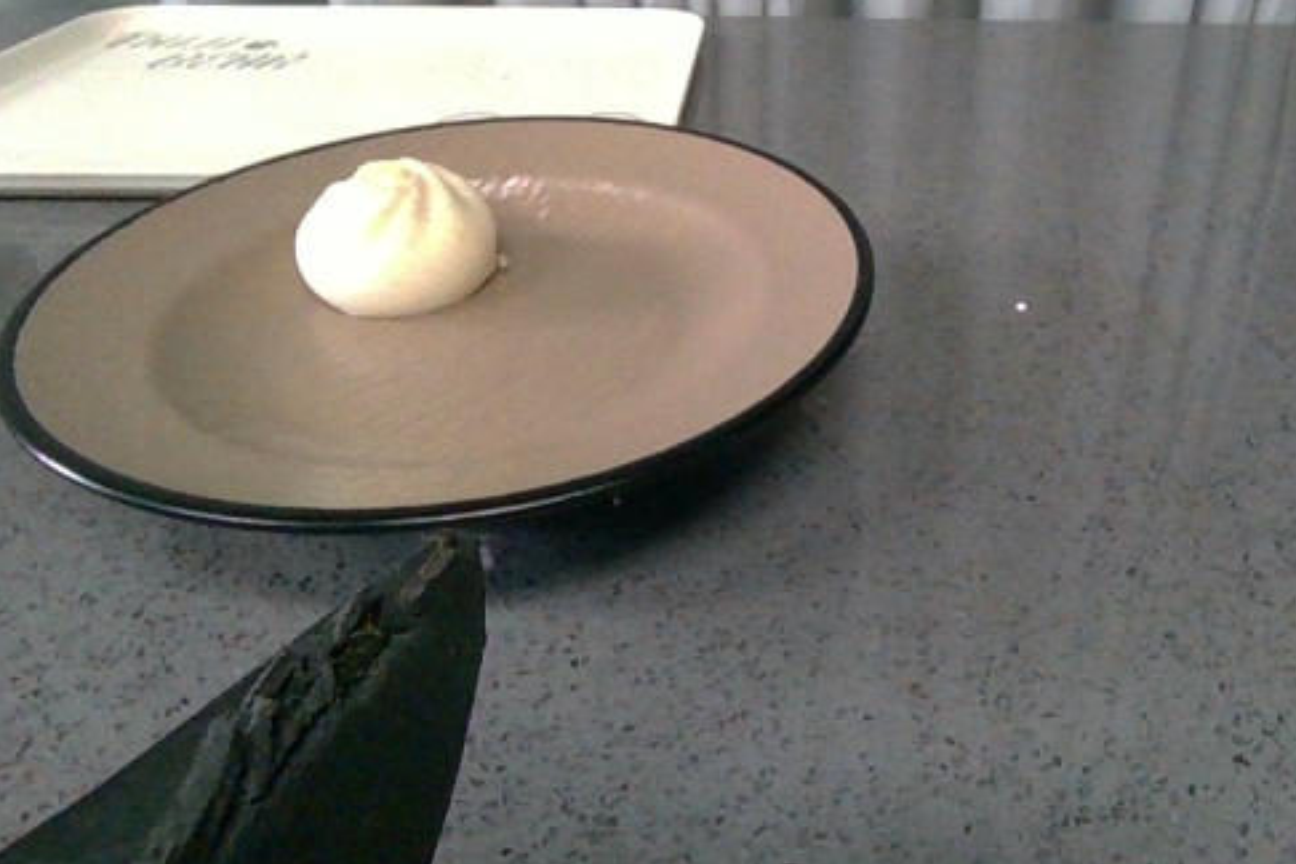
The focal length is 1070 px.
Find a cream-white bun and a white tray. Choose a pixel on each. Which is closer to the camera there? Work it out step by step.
Cream-white bun: at (393, 241), depth ≈ 30.5 cm
White tray: at (126, 100), depth ≈ 55.8 cm
Compare the depths: 30.5 < 55.8
Answer: cream-white bun
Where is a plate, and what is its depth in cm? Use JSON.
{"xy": [684, 281], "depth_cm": 33.4}
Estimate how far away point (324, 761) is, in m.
0.073
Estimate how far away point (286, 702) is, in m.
0.074
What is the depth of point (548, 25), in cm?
66.5
